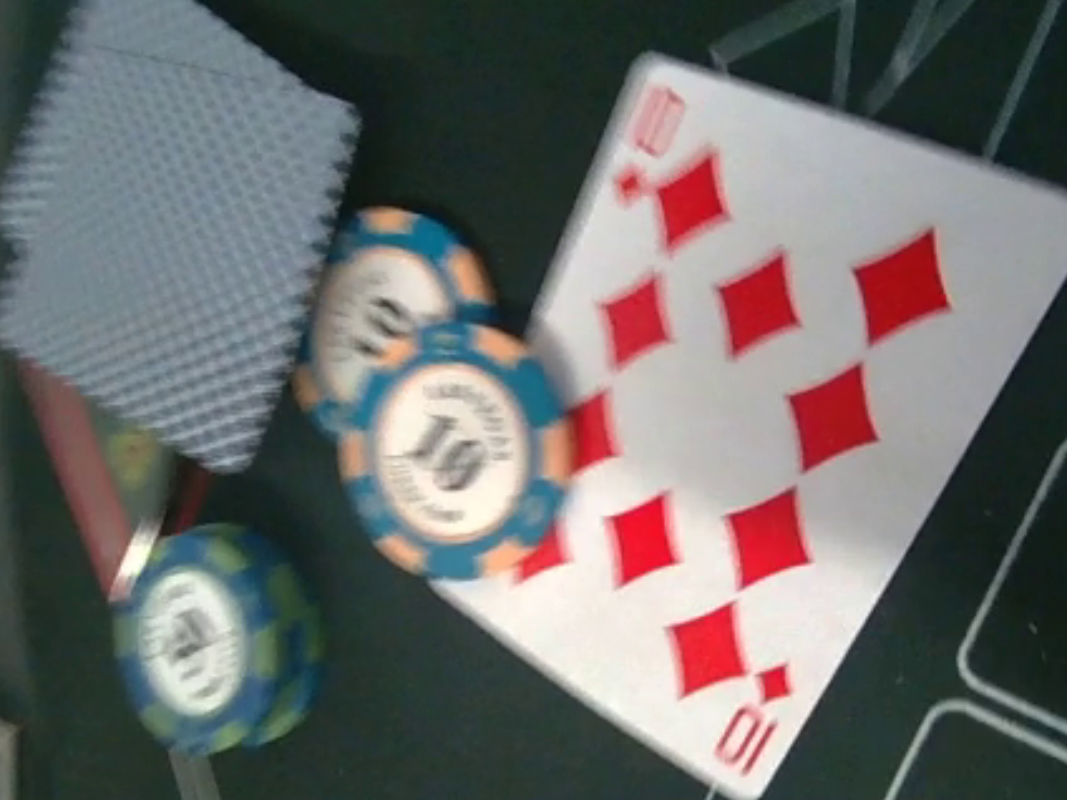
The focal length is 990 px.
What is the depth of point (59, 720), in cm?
22.7
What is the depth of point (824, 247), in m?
0.124
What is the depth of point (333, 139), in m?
0.153
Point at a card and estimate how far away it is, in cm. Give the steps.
Position in the image: (796, 295)
Opposite edges: (561, 682), (876, 126)
Apparent size = √((876 − 561)² + (682 − 126)²) = 639 px
True size ≈ 8.6 cm
Depth = focal length × true size / apparent size = 990 × 8.6 / 639 = 13.3 cm
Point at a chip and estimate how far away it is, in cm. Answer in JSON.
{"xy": [398, 272], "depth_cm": 15.8}
